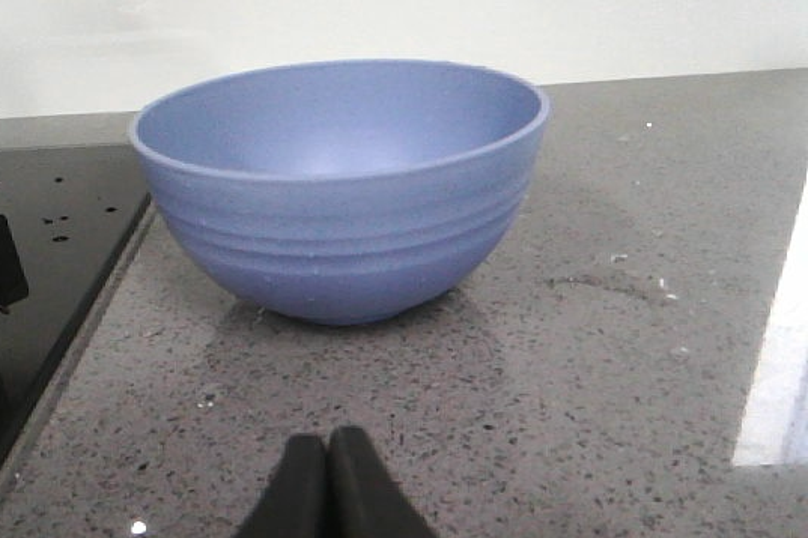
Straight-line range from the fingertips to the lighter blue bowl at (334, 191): 11 centimetres.
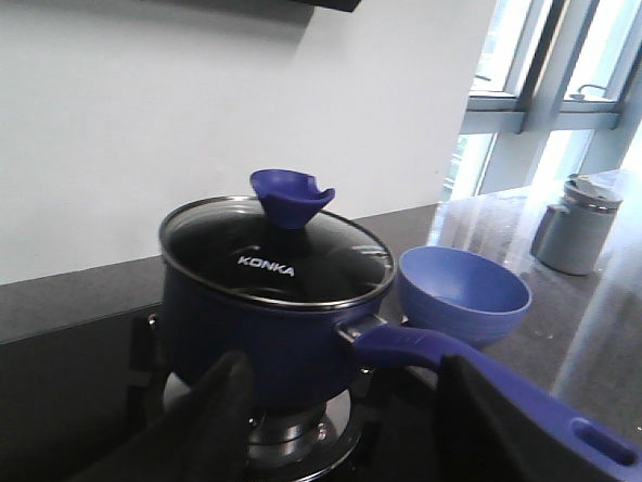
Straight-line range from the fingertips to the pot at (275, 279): 21 centimetres.
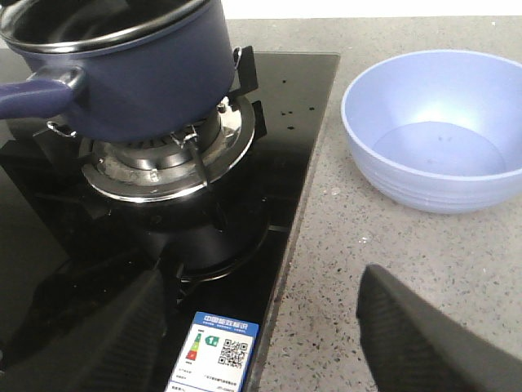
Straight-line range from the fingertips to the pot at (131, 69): 21 centimetres.
